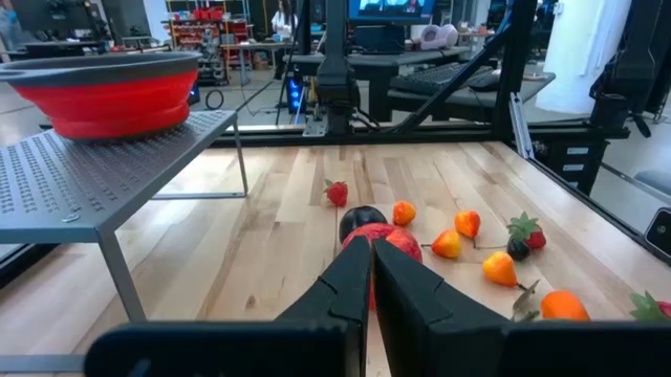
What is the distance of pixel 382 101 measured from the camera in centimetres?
182.3

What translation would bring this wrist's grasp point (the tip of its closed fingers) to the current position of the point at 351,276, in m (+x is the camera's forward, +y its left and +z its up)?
(-0.033, 0.007, 0.000)

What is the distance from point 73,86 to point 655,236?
0.71 meters

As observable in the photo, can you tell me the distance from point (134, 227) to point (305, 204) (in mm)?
257

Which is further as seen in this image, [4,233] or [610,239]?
[610,239]

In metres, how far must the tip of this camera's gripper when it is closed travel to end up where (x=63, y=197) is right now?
0.28

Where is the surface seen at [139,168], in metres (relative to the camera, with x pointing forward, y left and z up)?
(0.325, 0.192, 0.024)

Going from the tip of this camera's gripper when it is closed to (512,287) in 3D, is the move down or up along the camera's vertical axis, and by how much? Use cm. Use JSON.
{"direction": "down", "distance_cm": 8.8}

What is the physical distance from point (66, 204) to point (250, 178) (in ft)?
1.24

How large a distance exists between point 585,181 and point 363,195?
74.4 cm

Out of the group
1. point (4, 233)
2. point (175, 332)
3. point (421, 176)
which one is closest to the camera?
point (175, 332)

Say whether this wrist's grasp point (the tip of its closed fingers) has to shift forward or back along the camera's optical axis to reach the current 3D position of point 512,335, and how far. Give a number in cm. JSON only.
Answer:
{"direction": "back", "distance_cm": 7.4}

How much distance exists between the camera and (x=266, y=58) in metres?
4.12

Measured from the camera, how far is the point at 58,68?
42.4 centimetres

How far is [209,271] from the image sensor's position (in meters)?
0.41

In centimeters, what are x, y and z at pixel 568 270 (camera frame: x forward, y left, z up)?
(39.6, -27.2, -9.2)

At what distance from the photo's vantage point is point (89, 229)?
0.22 meters

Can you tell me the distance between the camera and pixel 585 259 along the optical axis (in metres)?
0.41

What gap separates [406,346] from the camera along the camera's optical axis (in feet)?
0.23

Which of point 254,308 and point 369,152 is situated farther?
point 369,152

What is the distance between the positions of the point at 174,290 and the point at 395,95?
5.117 ft

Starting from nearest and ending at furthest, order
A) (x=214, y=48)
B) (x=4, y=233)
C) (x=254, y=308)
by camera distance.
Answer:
(x=4, y=233), (x=254, y=308), (x=214, y=48)

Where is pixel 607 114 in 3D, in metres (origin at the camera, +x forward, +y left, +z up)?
(0.881, -0.708, 0.205)

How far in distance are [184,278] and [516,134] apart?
740mm

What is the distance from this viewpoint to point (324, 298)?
0.07m

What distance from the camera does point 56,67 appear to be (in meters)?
0.42

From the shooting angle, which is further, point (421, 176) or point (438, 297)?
point (421, 176)
